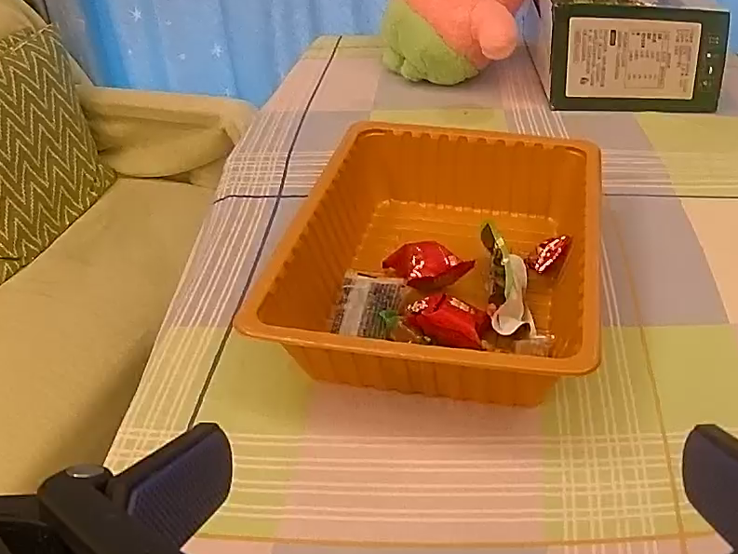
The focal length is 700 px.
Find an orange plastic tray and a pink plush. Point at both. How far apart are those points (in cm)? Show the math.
Orange plastic tray: pixel (449, 157), depth ≈ 58.9 cm
Pink plush: pixel (466, 8), depth ≈ 75.8 cm
Offset in the image plane ≈ 20.0 cm
Depth offset = 75.8 − 58.9 = 16.9 cm
Distance = √(offset in the image plane² + depth offset²) = √(20.0² + 16.9²) = 26.2 cm
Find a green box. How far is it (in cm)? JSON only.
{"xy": [639, 59], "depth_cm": 73.0}
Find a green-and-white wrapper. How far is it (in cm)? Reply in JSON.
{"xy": [516, 278], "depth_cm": 49.3}
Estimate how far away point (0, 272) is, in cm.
103.6
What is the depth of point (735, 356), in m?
0.464
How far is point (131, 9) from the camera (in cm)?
129.7
